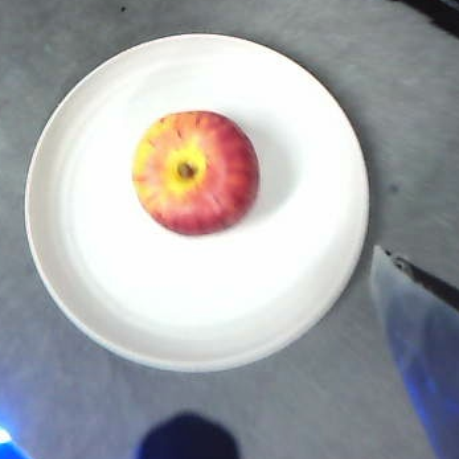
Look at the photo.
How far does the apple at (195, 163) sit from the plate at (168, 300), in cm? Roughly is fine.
Roughly 9 centimeters
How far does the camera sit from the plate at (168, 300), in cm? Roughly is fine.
Roughly 35 centimeters
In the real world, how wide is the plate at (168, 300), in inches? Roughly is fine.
Roughly 8 inches
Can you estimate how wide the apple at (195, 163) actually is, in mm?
Roughly 67 millimeters
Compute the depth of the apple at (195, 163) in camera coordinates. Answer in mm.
Roughly 314 millimeters
